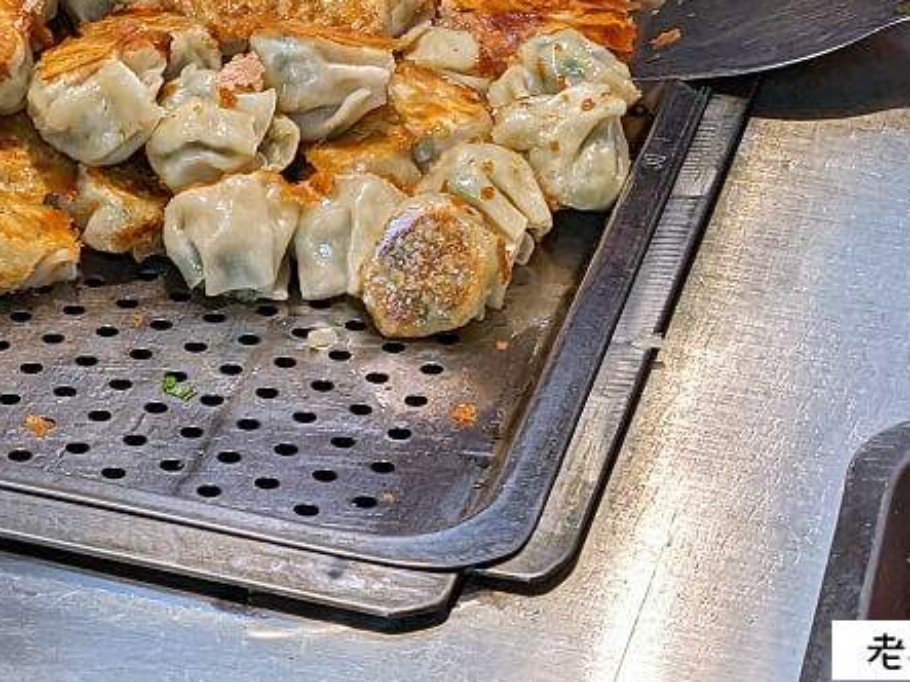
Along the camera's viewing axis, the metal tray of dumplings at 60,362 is 98.3 centimetres out.
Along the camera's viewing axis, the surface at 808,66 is 108.0 centimetres out.
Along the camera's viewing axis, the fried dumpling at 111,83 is 102.6 centimetres out.
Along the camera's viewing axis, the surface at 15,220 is 100.7 centimetres out.
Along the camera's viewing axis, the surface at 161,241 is 102.4 centimetres out.
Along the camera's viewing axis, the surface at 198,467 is 93.2 centimetres out.
